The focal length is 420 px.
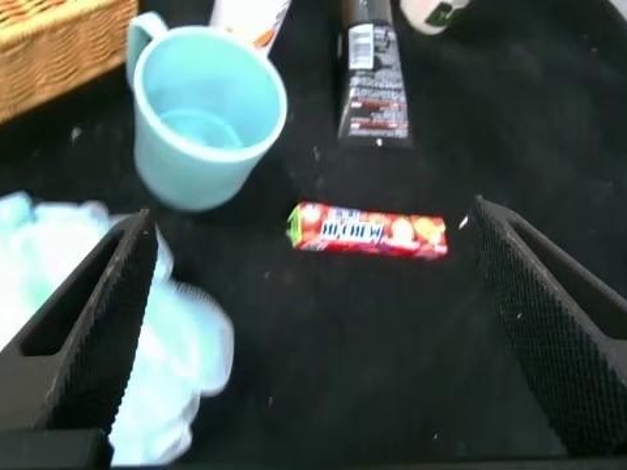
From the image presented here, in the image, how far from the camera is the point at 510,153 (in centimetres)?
43.5

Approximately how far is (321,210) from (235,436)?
0.516 feet

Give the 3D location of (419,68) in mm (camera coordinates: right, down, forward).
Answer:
(104, -164, 423)

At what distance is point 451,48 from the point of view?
451 mm

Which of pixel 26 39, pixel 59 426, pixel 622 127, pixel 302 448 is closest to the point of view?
pixel 59 426

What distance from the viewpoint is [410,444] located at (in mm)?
293

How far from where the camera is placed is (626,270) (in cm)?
44.8

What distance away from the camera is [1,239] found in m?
0.159

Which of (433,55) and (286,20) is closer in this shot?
(286,20)

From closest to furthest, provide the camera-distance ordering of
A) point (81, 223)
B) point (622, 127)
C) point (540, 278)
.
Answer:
1. point (540, 278)
2. point (81, 223)
3. point (622, 127)

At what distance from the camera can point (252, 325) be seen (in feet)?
0.901

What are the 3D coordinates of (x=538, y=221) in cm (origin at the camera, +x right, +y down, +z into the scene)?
(21.3, -1.3, 41.9)

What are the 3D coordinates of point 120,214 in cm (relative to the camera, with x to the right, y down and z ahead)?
(-12.5, -1.3, 26.3)

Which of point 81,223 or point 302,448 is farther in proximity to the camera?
point 302,448

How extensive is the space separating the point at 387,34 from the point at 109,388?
1.175 feet

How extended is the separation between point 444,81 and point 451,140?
0.068 meters

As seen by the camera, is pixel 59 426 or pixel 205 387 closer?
pixel 59 426

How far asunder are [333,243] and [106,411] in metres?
0.230

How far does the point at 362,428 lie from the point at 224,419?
94 mm

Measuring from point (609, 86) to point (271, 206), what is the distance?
1.601 ft

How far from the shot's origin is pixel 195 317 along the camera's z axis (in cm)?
17.9

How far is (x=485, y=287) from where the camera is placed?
14.40 inches

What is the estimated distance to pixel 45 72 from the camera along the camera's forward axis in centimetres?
24.4
